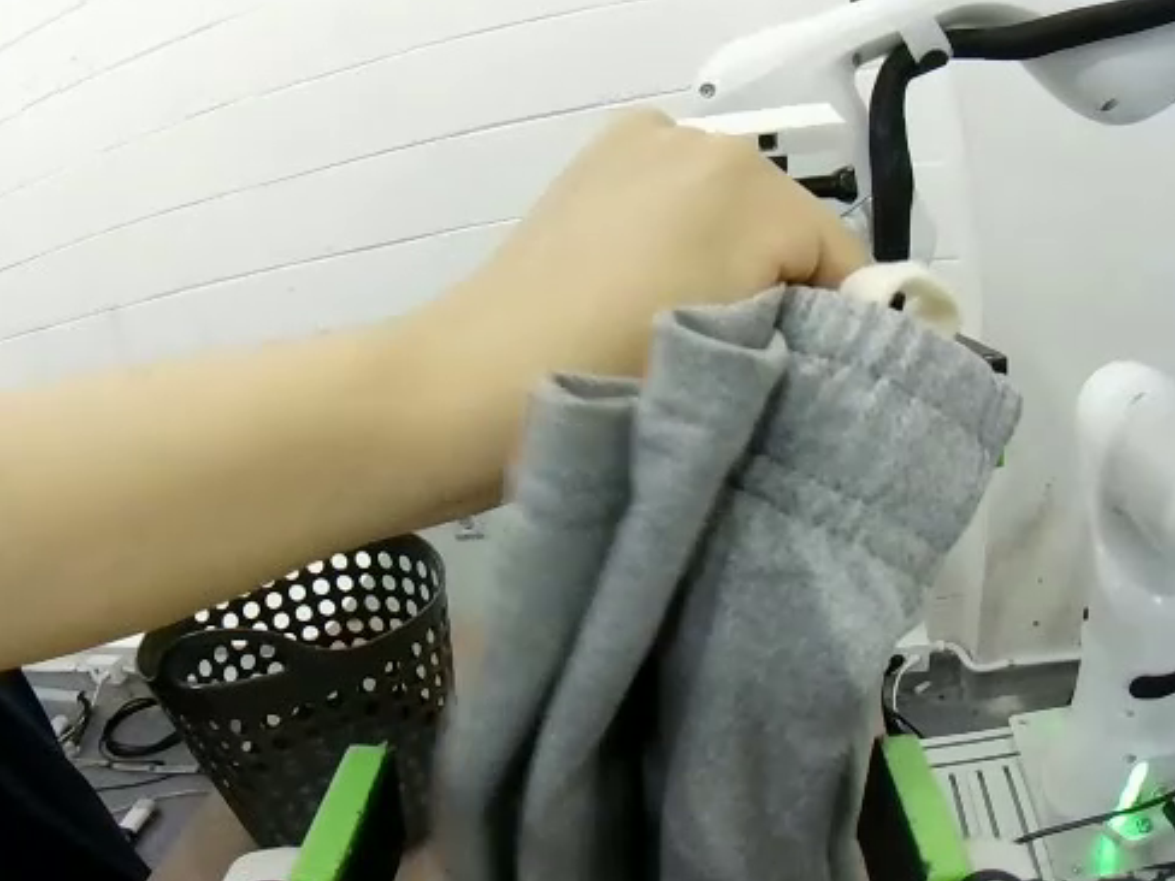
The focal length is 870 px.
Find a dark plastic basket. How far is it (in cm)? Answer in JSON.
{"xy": [321, 663], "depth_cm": 53.4}
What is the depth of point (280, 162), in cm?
180.1
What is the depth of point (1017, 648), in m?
1.779
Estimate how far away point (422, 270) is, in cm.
182.8
